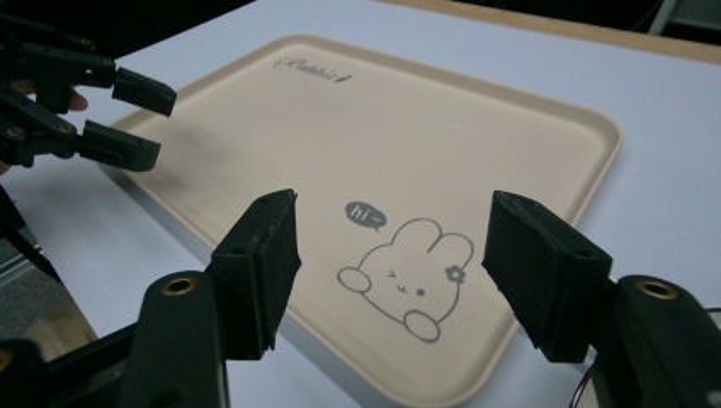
can see the rabbit drawing	Yes
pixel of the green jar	Not in view
